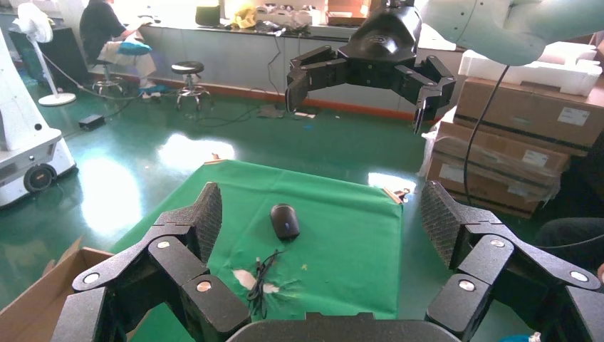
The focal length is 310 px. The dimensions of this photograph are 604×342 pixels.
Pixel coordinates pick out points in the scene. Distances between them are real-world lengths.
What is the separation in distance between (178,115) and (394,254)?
298.7 cm

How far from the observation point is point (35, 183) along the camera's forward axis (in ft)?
6.576

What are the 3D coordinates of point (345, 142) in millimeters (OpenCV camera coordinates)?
(384, -292, 2776)

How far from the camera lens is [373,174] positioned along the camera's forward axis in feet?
7.788

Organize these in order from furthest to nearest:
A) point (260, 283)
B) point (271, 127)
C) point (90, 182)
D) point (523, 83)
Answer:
point (271, 127) > point (90, 182) > point (523, 83) > point (260, 283)

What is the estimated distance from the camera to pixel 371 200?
815mm

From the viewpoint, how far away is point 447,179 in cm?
197.9

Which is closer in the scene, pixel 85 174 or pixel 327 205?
pixel 327 205

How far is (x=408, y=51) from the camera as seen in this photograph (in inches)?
17.83

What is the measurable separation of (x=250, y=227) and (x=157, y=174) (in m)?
1.822

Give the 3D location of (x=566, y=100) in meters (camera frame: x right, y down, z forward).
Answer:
(1.293, -0.366, 1.504)

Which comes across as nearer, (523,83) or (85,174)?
(523,83)

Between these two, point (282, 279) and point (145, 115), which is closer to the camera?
point (282, 279)

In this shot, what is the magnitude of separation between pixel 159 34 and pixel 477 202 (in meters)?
3.625

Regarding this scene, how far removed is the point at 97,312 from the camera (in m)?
0.079

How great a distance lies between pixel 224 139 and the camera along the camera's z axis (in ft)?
9.030

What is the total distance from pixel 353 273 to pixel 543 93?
1.581 metres

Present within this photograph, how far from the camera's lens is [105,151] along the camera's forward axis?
8.237ft

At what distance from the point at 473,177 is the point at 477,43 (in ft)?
4.956

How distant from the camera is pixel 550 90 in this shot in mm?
1604

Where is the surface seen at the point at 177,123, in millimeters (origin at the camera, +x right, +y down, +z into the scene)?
(-1209, -495, 2989)

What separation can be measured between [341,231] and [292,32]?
2.854 meters

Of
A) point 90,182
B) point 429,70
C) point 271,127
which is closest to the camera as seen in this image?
point 429,70
